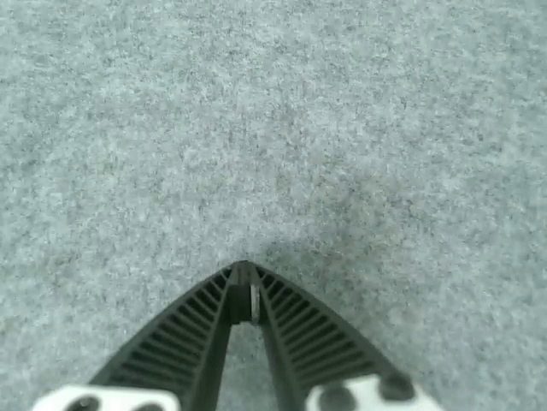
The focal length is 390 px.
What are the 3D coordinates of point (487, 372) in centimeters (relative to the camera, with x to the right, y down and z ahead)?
(9.0, 7.0, 16.2)

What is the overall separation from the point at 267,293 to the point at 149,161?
0.386 ft

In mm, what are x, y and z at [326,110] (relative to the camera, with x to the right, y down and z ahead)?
(30, -53, 217)

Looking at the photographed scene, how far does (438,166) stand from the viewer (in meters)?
0.205

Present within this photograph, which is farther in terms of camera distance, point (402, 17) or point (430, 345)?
point (402, 17)

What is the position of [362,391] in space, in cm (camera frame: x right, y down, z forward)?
(1.7, 3.6, 7.4)

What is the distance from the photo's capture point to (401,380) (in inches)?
3.04

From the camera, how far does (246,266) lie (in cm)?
12.9

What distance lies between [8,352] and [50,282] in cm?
3.1

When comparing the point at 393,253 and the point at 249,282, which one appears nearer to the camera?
the point at 249,282

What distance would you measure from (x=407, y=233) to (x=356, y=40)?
0.127m

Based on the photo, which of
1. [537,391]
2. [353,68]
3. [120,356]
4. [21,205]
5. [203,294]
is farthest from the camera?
[353,68]

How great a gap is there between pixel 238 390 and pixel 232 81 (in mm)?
160

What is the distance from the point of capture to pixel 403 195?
197 millimetres

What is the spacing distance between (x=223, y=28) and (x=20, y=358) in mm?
202

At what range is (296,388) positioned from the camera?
0.079 meters

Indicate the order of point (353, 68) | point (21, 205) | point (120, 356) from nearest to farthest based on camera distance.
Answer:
1. point (120, 356)
2. point (21, 205)
3. point (353, 68)

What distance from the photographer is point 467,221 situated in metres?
0.193

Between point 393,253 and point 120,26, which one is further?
point 120,26

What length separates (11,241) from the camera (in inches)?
7.05

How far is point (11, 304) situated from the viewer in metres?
0.167

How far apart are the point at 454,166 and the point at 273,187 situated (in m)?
0.097

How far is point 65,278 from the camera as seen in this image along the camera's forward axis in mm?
173
